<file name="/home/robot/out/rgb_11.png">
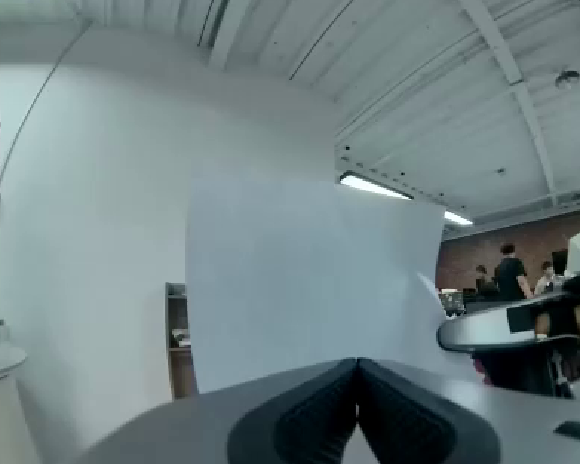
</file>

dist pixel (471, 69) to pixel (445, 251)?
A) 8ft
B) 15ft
B) 15ft

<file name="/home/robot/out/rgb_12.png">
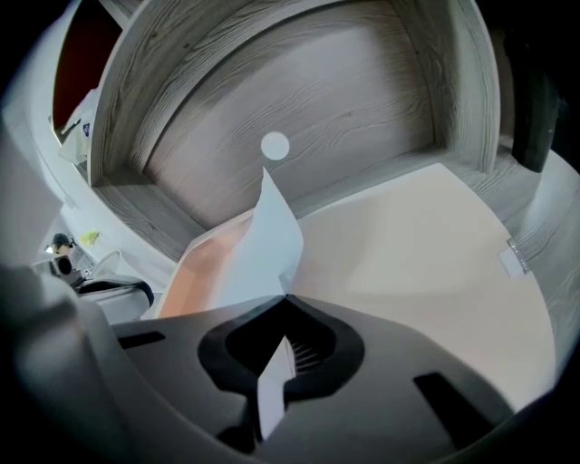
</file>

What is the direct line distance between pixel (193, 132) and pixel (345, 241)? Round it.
1ft.

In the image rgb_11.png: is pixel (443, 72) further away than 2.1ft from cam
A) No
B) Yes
B) Yes

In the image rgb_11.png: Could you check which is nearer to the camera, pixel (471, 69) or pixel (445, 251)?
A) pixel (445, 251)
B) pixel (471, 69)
B) pixel (471, 69)

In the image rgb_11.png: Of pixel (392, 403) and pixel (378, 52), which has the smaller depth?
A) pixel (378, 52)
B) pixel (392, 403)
B) pixel (392, 403)

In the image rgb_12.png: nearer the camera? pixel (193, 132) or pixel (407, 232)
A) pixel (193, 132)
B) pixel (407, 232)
B) pixel (407, 232)

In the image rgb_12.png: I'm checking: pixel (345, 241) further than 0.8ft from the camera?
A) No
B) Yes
A) No

